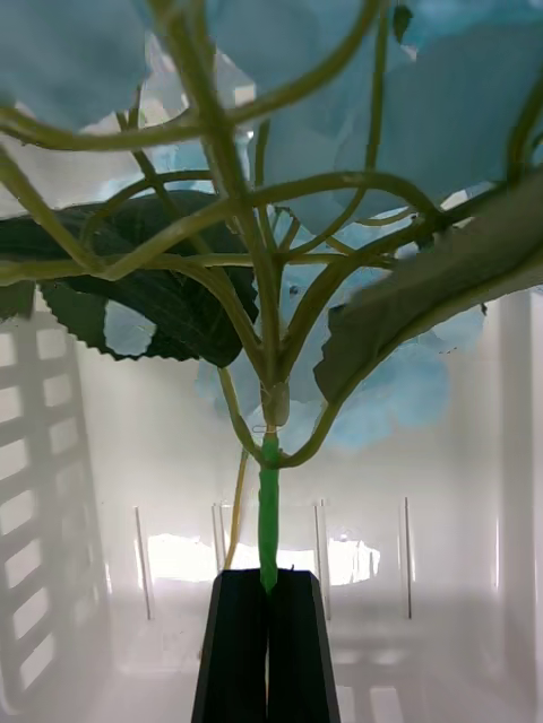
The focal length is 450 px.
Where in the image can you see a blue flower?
(339,203)

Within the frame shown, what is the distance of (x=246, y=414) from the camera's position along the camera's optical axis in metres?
0.252

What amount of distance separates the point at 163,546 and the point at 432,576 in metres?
0.159

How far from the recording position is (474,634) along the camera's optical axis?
0.834 ft

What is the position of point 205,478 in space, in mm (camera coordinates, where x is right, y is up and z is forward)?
(-37, -69, 260)

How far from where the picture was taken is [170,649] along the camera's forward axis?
10.76 inches

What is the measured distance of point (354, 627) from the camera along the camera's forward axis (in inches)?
10.27

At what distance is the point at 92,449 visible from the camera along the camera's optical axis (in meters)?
0.264

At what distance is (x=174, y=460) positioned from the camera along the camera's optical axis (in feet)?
0.855

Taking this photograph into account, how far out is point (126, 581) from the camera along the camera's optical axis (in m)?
0.272

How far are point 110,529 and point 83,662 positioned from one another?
0.072 m

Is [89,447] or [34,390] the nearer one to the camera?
[34,390]

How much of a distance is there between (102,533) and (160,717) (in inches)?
4.14

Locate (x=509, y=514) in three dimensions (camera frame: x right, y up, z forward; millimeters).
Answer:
(131, -84, 240)

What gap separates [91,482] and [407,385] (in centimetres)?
19.3

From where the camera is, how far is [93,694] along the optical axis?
0.254 metres

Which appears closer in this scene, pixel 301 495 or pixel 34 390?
pixel 34 390
